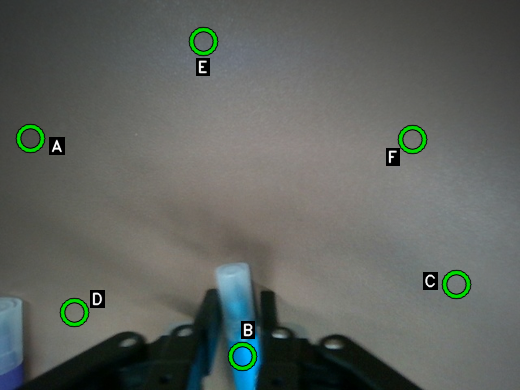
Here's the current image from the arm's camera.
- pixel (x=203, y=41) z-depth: 0.133 m
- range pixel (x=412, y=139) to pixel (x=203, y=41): 0.100 m
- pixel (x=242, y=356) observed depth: 0.151 m
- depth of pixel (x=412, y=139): 0.139 m
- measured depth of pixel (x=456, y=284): 0.152 m
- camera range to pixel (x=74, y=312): 0.163 m
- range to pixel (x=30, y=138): 0.144 m
